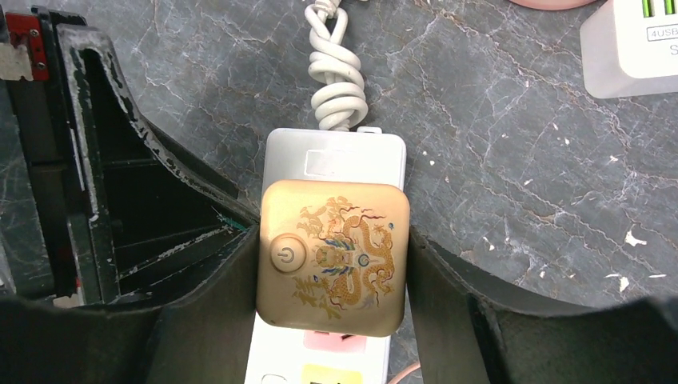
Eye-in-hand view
If the camera's view of one object were obstructed by the other after lining them up, which would be getting obstructed, the beige cube adapter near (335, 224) or the pink plug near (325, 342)?
=> the pink plug
Flicking between left and right images of a stereo camera here, which would appear to jump less: the beige cube adapter or the pink plug?
=> the pink plug
